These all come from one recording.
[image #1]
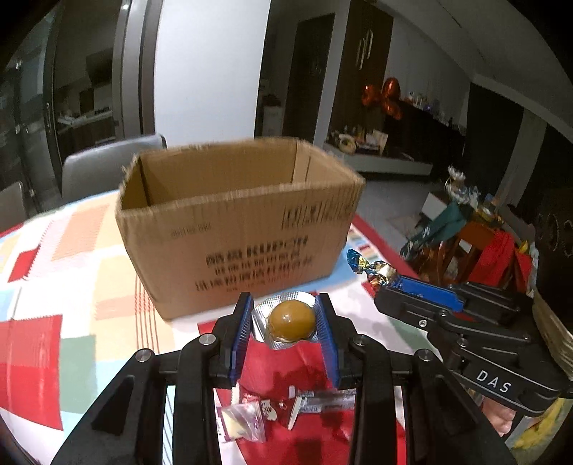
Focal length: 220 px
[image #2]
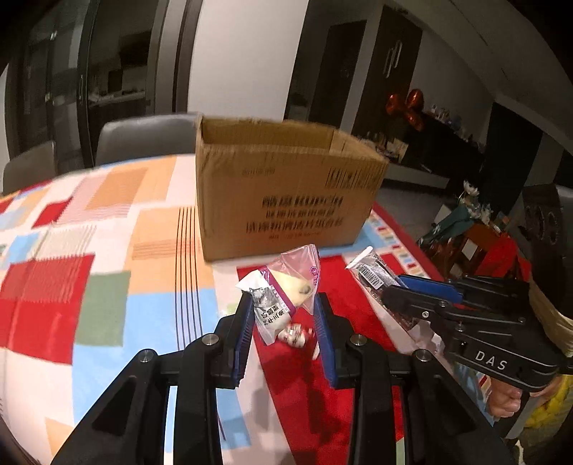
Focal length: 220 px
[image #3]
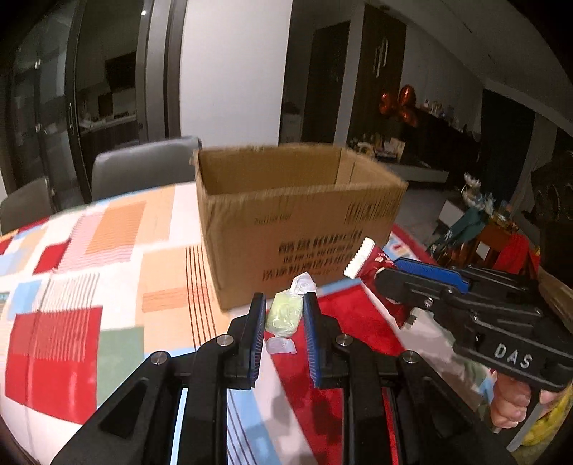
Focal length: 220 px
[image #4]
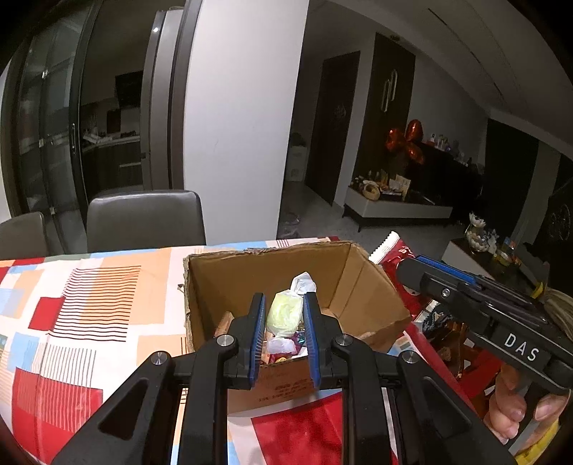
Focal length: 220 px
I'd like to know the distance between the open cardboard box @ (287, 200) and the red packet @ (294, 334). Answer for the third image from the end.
14.3 cm
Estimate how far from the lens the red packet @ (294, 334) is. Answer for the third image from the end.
20.1 cm
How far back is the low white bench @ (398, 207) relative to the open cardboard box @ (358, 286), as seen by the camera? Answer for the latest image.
196.9 cm
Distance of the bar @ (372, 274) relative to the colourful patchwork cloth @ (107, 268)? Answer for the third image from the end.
31.6 cm
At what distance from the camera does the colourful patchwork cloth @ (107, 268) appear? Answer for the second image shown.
22.8 cm
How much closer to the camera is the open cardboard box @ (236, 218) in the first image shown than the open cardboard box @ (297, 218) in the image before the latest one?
2.6 cm
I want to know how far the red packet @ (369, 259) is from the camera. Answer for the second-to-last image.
14.3 cm
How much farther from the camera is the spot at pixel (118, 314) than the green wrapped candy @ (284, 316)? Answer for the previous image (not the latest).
10.5 cm
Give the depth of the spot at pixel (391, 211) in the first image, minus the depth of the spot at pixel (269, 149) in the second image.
183.8 cm
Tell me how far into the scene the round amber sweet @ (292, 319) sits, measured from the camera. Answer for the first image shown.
10.9 cm
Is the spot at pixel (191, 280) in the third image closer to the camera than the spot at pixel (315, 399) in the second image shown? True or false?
False
